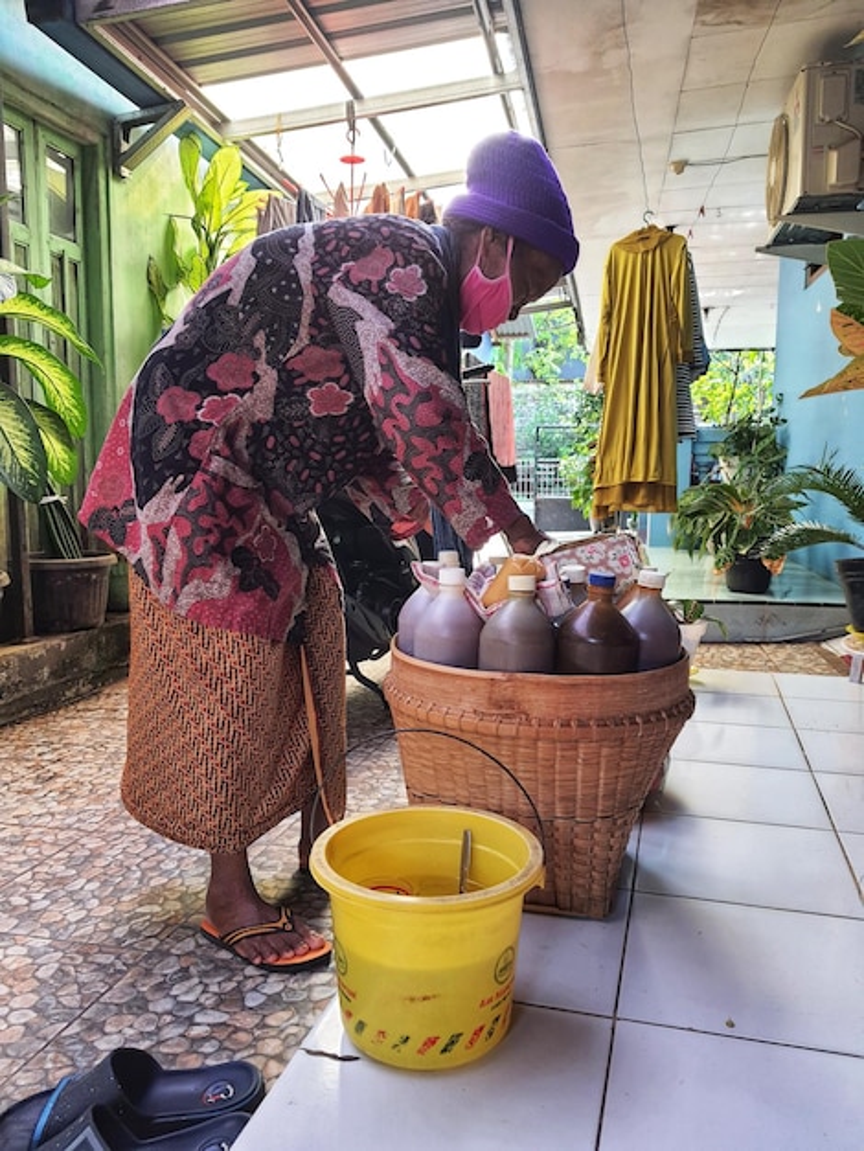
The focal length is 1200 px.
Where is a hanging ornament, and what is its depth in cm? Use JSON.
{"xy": [352, 162], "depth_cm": 438.3}
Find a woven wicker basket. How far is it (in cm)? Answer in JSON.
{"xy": [546, 758], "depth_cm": 176.5}
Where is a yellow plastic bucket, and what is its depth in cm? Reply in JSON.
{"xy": [425, 929], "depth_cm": 145.9}
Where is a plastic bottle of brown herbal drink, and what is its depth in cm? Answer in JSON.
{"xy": [596, 635], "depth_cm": 176.5}
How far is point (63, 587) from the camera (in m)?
3.75
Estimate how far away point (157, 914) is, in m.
2.07
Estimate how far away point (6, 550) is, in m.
3.69
